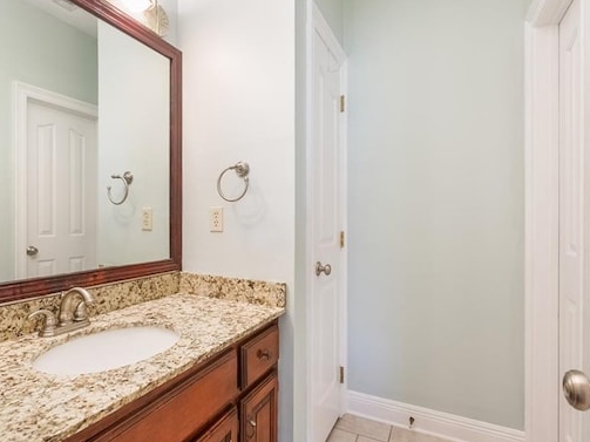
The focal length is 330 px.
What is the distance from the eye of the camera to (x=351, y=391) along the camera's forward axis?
2.03 meters

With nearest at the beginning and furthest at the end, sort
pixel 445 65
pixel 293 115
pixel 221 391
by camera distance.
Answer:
pixel 221 391, pixel 293 115, pixel 445 65

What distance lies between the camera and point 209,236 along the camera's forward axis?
58.8 inches

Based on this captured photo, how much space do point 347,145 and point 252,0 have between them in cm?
92

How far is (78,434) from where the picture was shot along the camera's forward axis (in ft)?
1.88

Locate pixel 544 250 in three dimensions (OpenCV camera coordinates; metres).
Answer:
(1.11, 0.13, 1.59)

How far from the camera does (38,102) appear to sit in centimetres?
101

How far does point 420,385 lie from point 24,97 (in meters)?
2.21

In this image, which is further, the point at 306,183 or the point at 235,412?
the point at 306,183

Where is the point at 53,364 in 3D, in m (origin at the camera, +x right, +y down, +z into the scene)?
(-0.69, 0.41, 0.89)

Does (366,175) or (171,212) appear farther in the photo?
(366,175)

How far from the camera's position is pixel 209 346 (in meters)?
0.90

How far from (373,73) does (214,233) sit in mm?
1303

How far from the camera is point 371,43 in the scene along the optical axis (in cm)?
195

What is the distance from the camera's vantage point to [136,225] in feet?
4.52

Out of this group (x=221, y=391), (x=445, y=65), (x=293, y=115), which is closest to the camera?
(x=221, y=391)

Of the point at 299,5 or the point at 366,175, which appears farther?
the point at 366,175

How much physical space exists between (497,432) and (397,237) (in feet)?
3.52

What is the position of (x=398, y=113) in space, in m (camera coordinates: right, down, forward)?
(0.56, -0.60, 1.91)

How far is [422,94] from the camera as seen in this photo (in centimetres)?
186

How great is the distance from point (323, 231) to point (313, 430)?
93 centimetres

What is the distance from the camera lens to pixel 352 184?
2.00 metres

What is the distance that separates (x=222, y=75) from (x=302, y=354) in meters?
1.27
